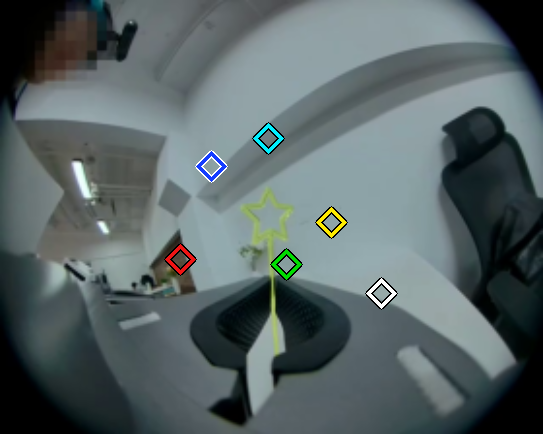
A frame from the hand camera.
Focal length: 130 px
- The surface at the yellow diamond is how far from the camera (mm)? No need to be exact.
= 513
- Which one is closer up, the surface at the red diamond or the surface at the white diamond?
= surface at the white diamond
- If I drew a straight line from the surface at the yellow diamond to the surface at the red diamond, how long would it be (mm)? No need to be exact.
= 1923
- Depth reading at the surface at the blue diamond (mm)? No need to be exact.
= 682
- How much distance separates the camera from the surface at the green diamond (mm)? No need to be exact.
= 637
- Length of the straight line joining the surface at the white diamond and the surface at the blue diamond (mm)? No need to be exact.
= 1068
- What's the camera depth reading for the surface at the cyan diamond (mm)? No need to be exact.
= 559
